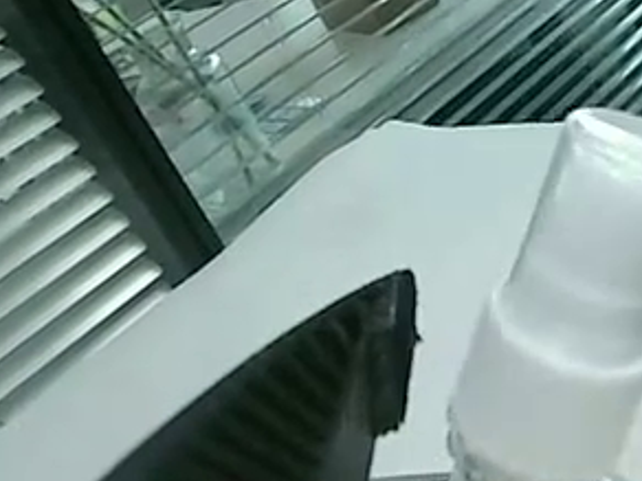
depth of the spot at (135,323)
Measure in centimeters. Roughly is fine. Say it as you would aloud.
seventy-one centimetres

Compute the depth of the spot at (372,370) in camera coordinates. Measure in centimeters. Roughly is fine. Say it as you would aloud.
twelve centimetres

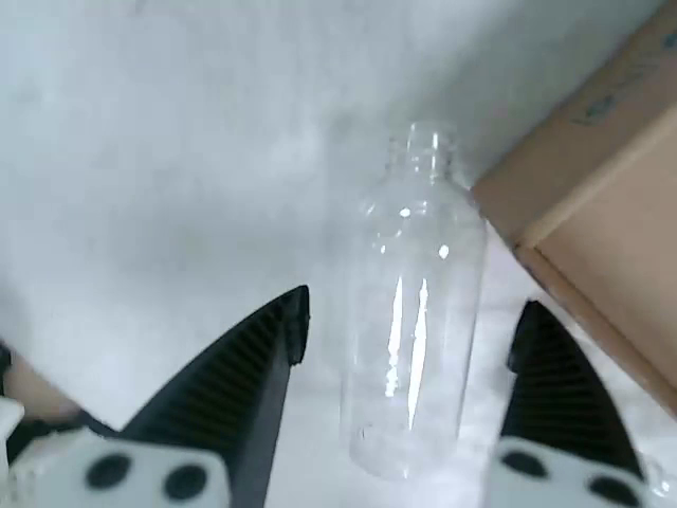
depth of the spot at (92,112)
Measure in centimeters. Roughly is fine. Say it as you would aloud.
sixteen centimetres

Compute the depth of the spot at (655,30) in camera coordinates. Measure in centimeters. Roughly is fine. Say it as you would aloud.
thirteen centimetres

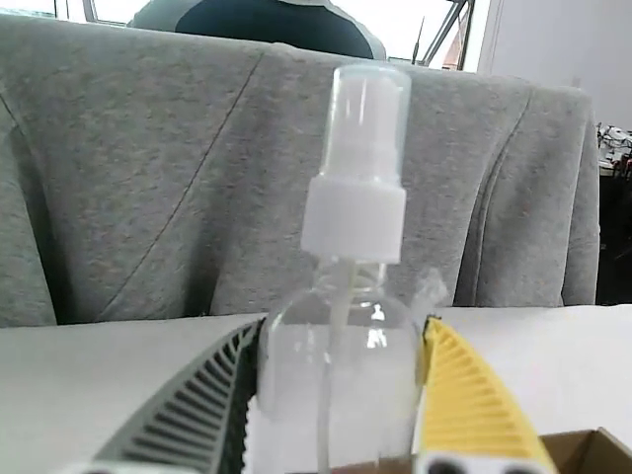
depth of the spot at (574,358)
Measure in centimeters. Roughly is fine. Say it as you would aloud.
thirty-three centimetres

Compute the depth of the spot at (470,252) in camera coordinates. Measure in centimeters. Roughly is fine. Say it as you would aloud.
forty centimetres

